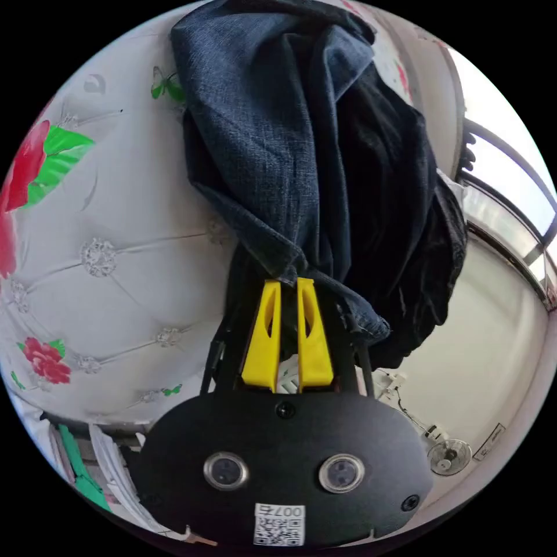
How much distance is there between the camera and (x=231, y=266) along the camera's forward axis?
16.2cm
